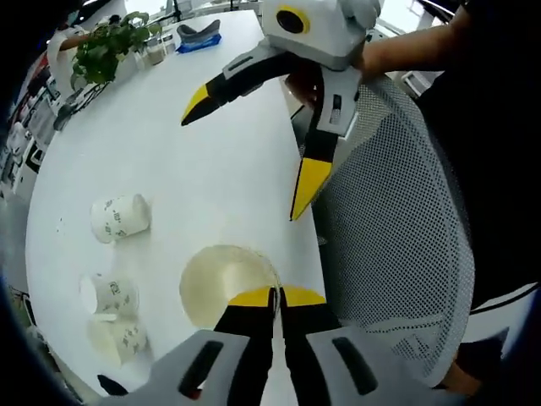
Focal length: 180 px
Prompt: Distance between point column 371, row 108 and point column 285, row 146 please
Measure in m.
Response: 0.152 m

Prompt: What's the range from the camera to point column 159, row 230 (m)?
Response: 0.223 m

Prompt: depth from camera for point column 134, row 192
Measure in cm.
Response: 24.0 cm

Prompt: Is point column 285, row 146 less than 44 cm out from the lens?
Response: Yes

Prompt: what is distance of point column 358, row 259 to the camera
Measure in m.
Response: 0.233 m

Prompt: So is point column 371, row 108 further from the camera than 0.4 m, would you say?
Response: No

